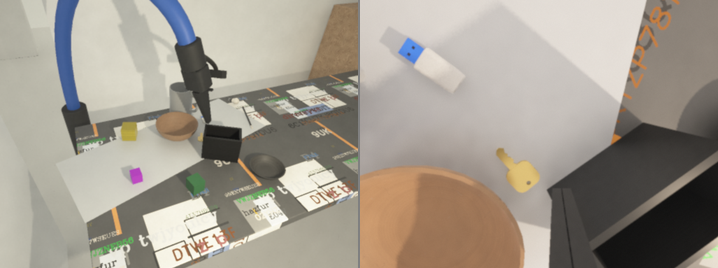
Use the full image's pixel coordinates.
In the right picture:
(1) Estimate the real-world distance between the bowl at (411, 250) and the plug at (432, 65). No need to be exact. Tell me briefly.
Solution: Best guess: 0.15 m.
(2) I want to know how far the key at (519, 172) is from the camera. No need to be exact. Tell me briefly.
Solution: Maybe 0.19 m.
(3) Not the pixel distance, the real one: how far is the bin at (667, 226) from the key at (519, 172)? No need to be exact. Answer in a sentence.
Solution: That's roughly 0.13 m.
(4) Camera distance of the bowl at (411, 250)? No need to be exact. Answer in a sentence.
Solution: I'd estimate 0.19 m.
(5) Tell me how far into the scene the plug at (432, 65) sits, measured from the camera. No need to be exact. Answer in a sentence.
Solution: That's 0.16 m.
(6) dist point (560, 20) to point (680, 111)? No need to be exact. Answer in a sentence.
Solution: They're about 0.14 m apart.
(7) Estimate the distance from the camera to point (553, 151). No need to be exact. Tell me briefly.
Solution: About 0.20 m from the camera.
